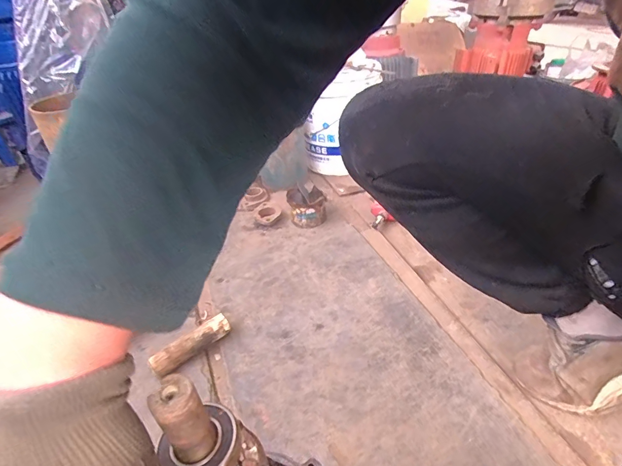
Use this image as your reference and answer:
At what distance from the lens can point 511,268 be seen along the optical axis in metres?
0.493

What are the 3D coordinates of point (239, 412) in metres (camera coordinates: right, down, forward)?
(-0.112, 0.283, 0.589)

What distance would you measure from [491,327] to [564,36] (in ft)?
4.293

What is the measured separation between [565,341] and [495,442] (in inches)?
6.92

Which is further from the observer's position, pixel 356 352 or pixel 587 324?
pixel 356 352

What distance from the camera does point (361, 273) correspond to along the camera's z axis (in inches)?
32.52

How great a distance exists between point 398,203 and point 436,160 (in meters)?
0.073

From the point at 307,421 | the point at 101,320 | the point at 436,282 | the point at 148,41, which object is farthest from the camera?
the point at 436,282

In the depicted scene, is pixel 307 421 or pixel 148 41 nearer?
pixel 148 41

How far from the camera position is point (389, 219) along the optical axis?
98.7 centimetres

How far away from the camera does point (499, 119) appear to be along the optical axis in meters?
0.433

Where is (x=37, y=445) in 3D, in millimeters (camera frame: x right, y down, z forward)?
(-110, 86, 154)

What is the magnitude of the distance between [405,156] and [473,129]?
0.280 ft

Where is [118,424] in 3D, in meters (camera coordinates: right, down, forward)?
(-0.089, 0.090, 0.178)

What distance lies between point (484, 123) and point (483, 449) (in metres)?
0.442

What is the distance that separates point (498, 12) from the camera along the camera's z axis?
1229mm

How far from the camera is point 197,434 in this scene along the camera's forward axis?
215 millimetres

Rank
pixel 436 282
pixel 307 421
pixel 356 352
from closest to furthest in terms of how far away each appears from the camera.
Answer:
pixel 307 421 → pixel 356 352 → pixel 436 282

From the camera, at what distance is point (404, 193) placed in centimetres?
47.9

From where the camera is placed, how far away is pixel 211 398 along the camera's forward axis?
0.627 meters

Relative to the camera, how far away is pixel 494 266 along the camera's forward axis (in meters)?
0.505

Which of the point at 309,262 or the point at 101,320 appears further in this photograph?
the point at 309,262

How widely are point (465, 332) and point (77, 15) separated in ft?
4.163
